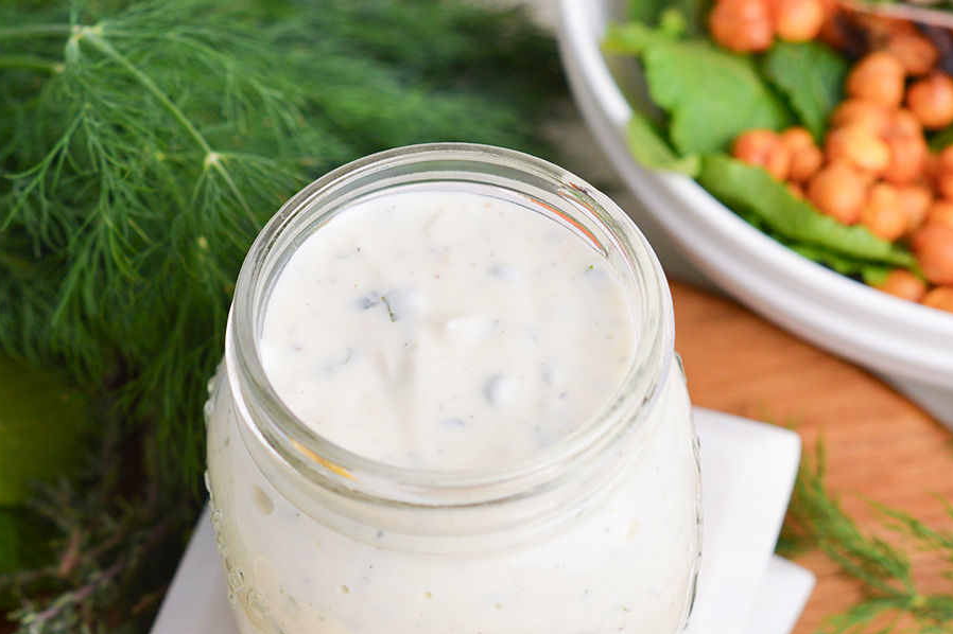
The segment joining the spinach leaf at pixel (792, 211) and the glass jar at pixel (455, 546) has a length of seven inches.
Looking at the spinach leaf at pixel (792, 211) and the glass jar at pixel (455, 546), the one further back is the spinach leaf.
